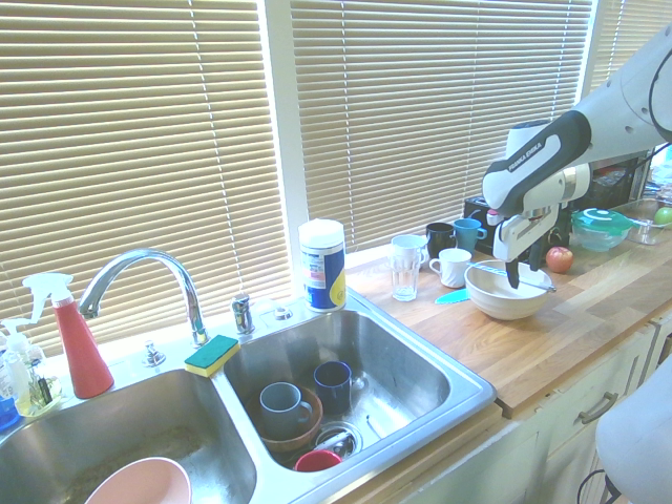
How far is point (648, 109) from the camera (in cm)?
44.5
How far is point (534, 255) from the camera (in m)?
0.92
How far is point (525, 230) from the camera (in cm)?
82.9
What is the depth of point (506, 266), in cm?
86.9
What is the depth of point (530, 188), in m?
0.63
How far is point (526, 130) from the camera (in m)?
0.73
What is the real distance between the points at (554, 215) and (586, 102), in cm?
42.3
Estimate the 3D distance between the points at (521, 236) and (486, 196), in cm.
17.1
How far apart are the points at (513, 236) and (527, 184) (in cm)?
20.6
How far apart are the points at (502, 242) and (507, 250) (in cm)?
1.9
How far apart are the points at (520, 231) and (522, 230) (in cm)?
0.8
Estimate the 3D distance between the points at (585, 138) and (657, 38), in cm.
12.0
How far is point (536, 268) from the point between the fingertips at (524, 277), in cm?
4.0
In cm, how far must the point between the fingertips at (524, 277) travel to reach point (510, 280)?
5.5
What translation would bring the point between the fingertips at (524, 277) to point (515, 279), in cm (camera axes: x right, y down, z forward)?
-4.1, 0.2, -4.4
